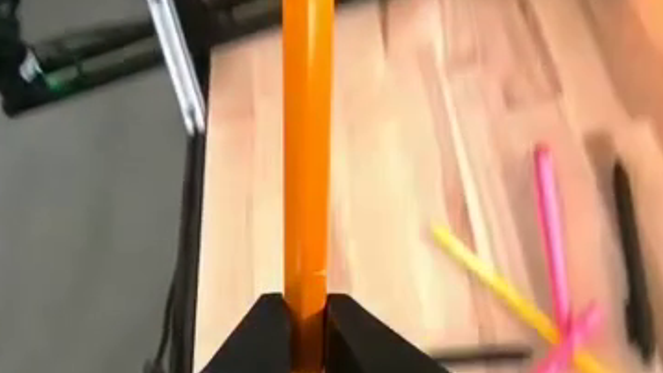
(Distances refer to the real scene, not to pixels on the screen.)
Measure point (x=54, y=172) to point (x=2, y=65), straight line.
1.440 m
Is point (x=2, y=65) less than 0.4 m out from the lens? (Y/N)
N
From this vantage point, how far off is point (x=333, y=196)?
0.513 m
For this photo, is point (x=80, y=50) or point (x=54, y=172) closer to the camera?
point (x=80, y=50)
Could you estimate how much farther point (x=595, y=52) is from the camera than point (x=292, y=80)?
0.421 m
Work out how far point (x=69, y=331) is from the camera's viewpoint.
1.592 m
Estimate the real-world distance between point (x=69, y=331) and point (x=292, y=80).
1.724 m
